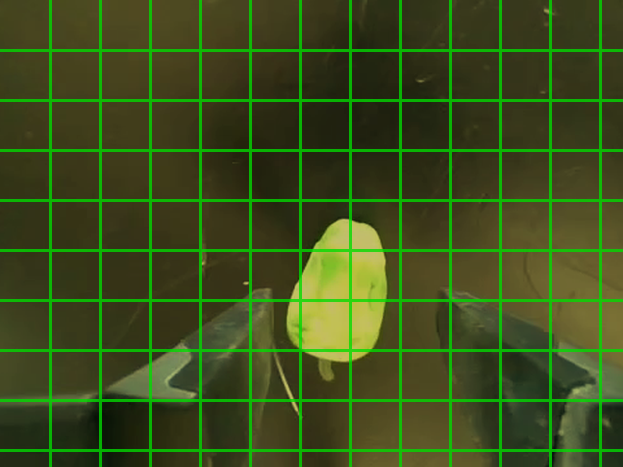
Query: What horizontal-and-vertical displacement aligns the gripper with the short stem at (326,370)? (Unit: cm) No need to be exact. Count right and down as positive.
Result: (-1, +5)
